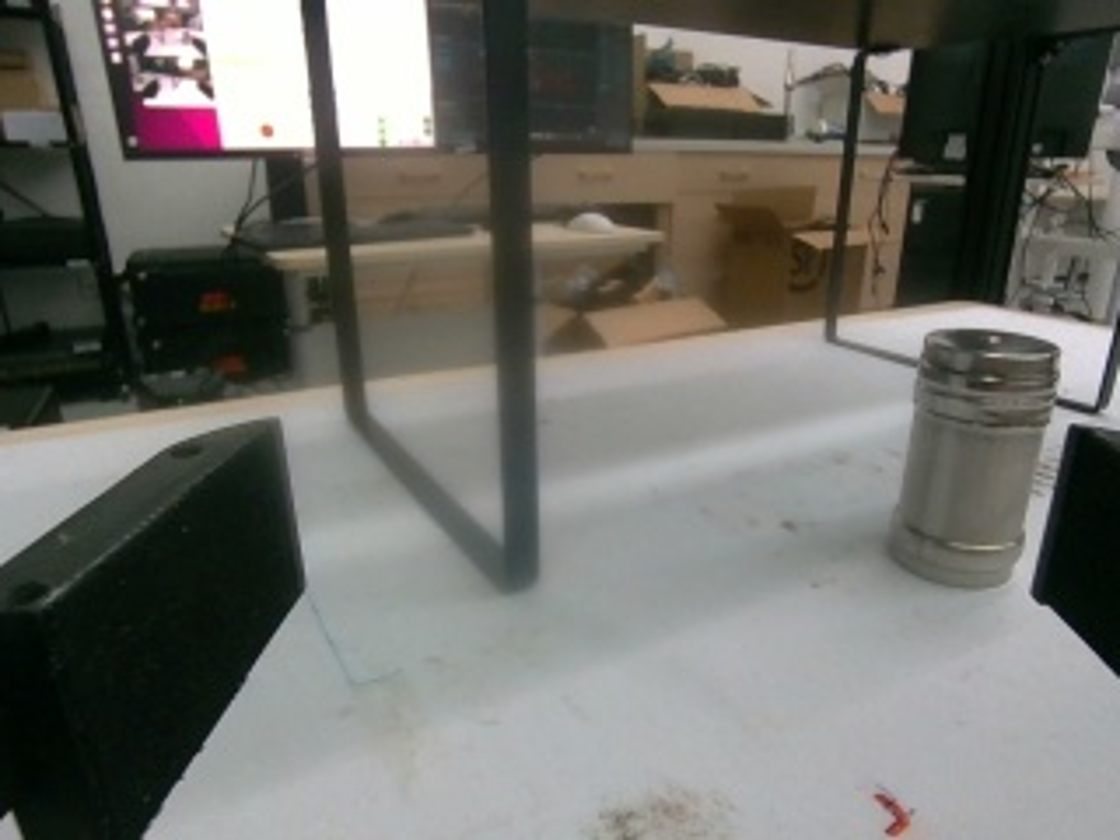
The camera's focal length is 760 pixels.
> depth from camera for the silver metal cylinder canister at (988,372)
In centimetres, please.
That's 22.9 centimetres.
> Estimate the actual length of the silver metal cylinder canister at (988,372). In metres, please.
It comes to about 0.083 metres.
